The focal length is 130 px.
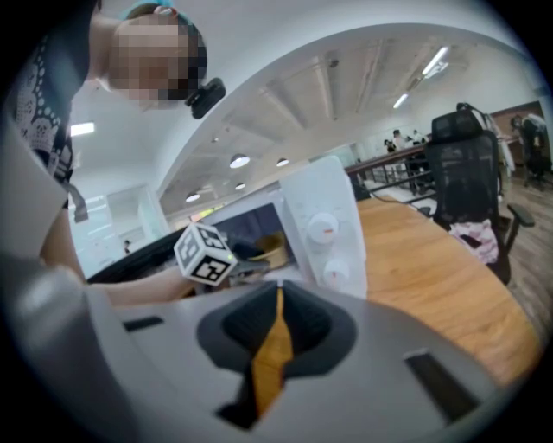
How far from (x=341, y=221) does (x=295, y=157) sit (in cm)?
550.1

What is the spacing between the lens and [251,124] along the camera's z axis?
11.035 feet

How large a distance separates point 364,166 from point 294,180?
0.931 m

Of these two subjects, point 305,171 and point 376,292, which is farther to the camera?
point 376,292

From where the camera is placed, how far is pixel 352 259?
161 mm

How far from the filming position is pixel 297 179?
161 mm

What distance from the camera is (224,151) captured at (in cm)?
400.1

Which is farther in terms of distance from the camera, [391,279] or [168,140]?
[168,140]

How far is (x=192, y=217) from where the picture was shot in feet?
15.623

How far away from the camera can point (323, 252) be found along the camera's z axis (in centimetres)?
18.0

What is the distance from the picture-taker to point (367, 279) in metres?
0.232

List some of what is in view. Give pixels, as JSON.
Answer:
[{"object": "black office chair", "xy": [467, 172]}]

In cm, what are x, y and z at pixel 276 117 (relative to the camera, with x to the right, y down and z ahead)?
(-5.9, -306.9, 340.9)

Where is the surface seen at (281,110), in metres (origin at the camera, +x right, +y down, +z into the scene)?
(0.069, -3.102, 3.143)

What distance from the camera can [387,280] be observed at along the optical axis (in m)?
0.204

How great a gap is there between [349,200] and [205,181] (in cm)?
591.5

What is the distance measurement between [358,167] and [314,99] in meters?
3.849

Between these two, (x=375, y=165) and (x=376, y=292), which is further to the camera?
(x=375, y=165)
